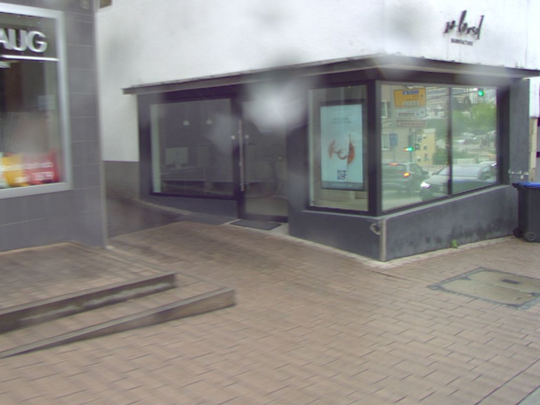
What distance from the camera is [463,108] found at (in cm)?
1008

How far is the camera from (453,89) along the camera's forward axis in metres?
9.67

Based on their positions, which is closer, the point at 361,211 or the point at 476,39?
the point at 361,211

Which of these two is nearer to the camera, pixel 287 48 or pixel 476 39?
pixel 287 48

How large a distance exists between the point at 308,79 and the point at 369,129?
45.7 inches

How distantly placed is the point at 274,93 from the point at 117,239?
3.47 meters

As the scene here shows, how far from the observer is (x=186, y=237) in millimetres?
8202

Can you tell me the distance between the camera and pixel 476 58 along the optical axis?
9641 mm

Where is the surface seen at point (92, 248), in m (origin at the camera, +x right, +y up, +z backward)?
(-2.12, -0.54, -6.27)

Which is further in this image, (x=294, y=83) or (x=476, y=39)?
(x=476, y=39)

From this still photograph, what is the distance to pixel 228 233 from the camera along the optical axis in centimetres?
853

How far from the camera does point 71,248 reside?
20.4 ft

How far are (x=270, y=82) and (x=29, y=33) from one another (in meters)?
3.89

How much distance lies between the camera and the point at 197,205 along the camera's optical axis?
10226mm

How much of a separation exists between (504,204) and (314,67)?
5231 millimetres

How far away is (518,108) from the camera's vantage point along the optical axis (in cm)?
1130

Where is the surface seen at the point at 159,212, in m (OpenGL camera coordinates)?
(-2.09, -0.18, -10.10)

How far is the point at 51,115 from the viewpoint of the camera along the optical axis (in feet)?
21.8

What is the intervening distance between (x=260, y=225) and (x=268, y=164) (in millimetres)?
3976

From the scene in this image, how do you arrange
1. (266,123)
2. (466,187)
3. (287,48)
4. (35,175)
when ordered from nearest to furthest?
(35,175)
(287,48)
(466,187)
(266,123)

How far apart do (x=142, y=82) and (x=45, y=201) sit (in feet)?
15.5

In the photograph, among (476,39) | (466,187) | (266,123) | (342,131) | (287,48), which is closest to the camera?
(287,48)

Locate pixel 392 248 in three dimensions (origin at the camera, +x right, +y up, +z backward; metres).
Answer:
(1.62, -0.59, -7.90)
